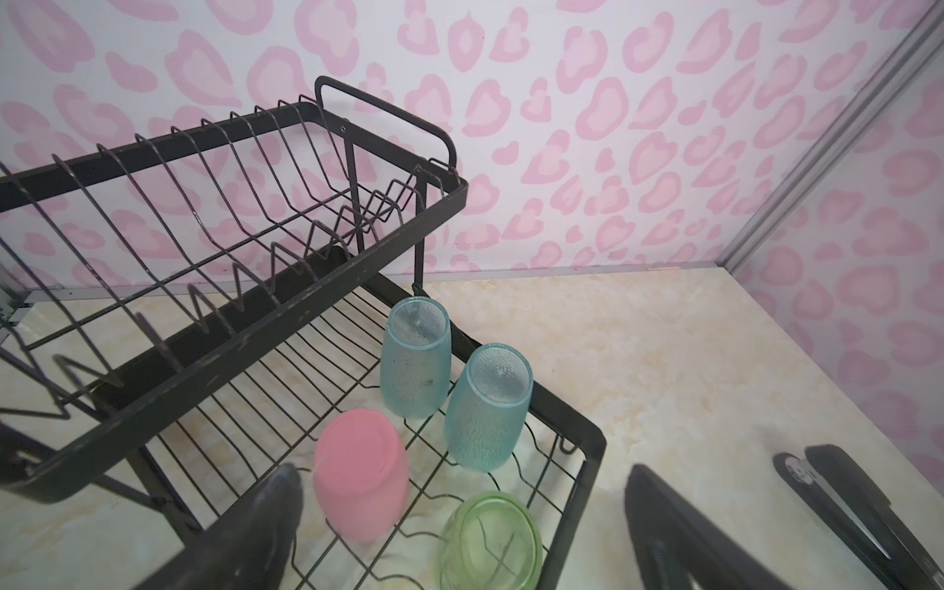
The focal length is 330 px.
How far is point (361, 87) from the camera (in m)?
0.370
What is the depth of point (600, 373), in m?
0.461
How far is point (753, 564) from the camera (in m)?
0.060
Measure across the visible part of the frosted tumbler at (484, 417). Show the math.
True size ≈ 12.3 cm
Edge pixels: (468, 468), (508, 346)
Size in the image = √((508 − 468)² + (468 − 346)²) = 128 px
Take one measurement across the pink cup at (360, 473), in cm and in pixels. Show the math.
True size ≈ 10.9 cm
Edge pixels: (354, 409), (367, 542)
Size in the image = √((367 − 354)² + (542 − 409)²) = 134 px
